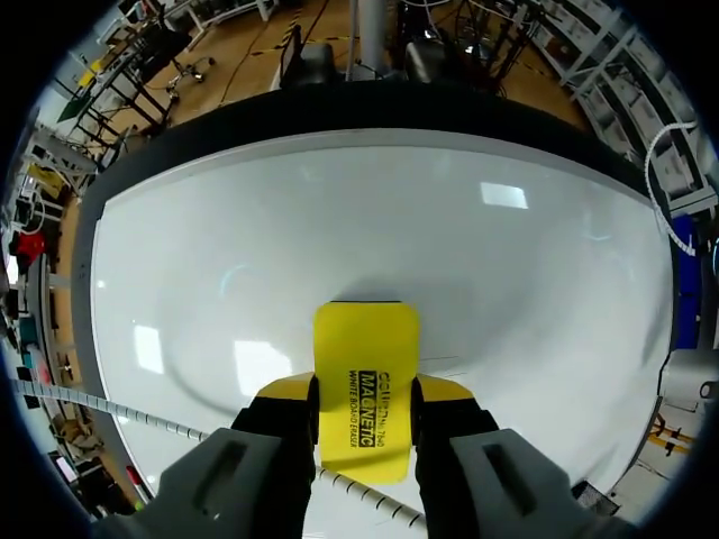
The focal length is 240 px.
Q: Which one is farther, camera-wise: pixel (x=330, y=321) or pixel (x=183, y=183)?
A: Between pixel (x=330, y=321) and pixel (x=183, y=183), the object deeper in the scene is pixel (x=183, y=183).
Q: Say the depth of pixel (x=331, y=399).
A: From the lens, pixel (x=331, y=399) is about 9.4 cm away.
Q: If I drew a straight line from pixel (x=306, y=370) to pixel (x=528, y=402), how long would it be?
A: A straight line from pixel (x=306, y=370) to pixel (x=528, y=402) would be 16.1 cm long.
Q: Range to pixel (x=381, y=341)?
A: The distance between the lens and pixel (x=381, y=341) is 9.8 cm.
